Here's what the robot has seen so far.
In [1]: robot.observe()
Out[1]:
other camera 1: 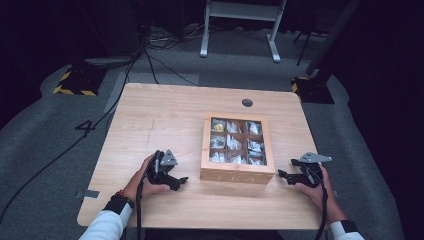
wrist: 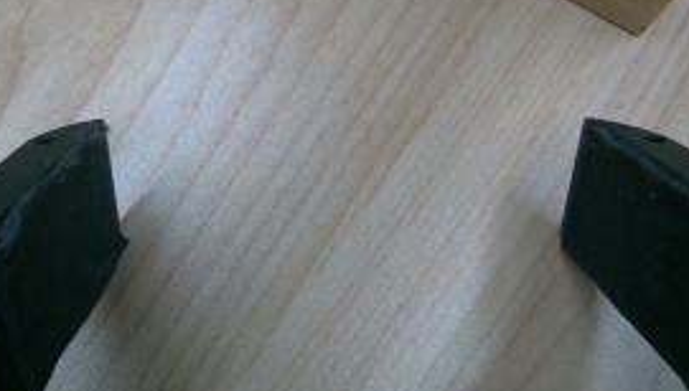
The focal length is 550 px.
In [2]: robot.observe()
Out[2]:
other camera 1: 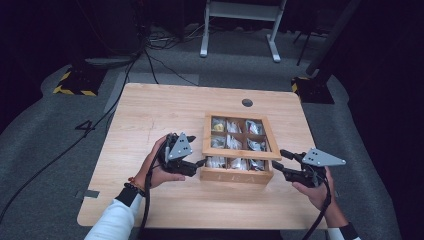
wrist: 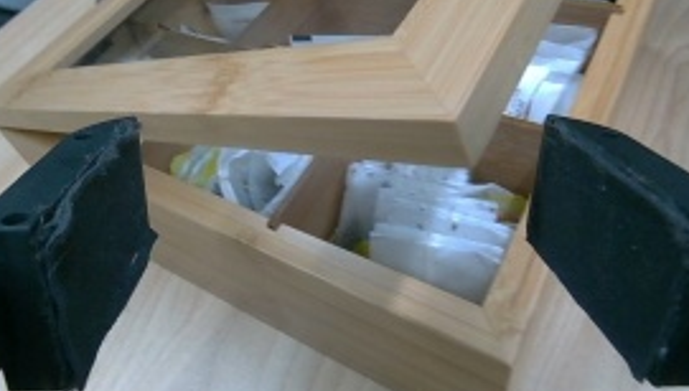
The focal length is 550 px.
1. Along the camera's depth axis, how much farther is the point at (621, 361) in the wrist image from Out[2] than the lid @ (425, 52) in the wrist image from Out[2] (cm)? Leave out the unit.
7.8
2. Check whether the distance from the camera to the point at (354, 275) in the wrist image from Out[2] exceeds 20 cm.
no
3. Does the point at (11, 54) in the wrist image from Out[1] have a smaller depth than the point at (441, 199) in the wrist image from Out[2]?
yes
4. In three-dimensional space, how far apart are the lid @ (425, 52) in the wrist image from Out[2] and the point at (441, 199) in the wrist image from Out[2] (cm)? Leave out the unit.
6.9
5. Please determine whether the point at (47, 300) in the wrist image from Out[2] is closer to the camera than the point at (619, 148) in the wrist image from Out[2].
yes
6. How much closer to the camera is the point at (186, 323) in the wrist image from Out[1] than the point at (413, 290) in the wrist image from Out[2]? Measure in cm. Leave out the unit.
6.5
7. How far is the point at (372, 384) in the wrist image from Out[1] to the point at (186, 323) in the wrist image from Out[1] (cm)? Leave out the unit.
3.2
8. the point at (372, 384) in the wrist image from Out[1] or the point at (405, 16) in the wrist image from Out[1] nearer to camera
point at (372, 384) in the wrist image from Out[1]
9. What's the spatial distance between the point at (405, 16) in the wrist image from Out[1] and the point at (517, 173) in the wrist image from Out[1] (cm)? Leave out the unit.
4.2
